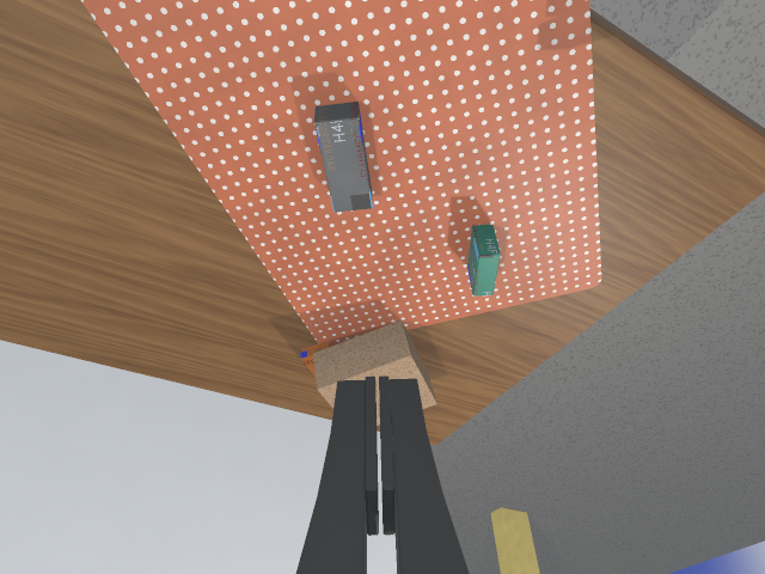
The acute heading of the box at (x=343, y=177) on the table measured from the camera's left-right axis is 84°.
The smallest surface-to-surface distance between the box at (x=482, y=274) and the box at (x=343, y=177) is 10 cm.
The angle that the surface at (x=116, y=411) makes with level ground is 90°.
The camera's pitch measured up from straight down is 47°.
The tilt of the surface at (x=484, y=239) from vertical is 0°.
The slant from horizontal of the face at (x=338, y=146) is 0°.
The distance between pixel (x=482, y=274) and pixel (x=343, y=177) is 15 cm.
